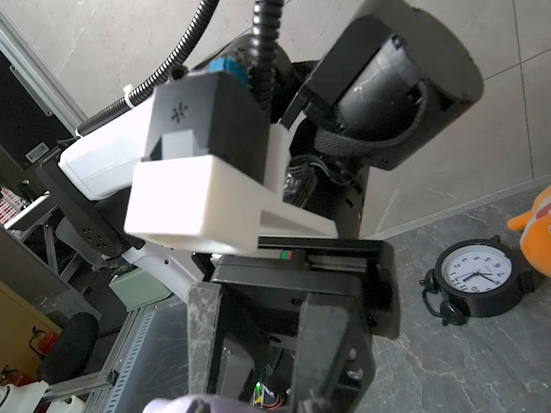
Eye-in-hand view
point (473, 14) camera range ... 529 mm.
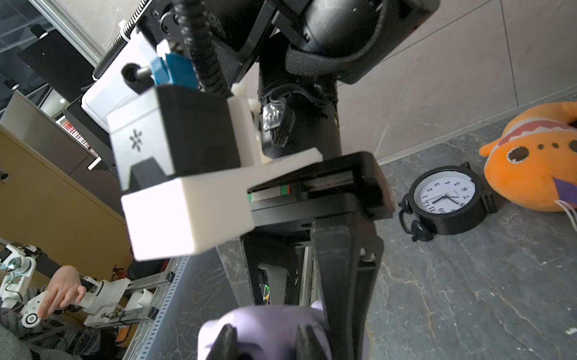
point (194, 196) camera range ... 76 mm.
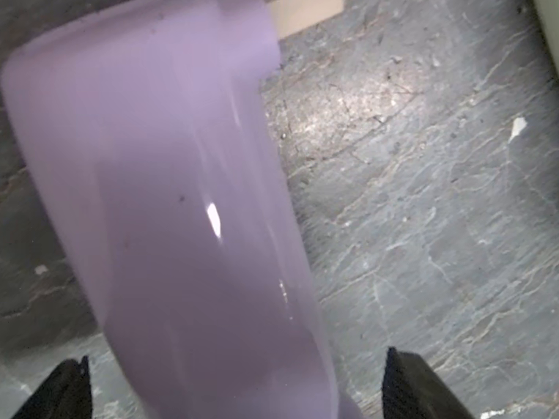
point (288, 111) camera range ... 103 mm.
